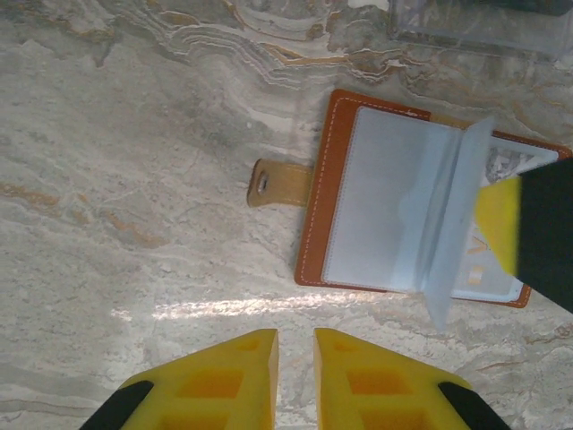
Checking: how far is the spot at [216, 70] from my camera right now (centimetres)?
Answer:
16.9 cm.
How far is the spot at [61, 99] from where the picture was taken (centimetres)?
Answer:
15.9 cm.
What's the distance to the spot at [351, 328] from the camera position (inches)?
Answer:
8.4 in.
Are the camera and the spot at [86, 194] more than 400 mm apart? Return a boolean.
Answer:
False
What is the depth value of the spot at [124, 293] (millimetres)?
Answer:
183 mm.
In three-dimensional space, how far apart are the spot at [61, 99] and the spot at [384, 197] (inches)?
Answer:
6.5 in.
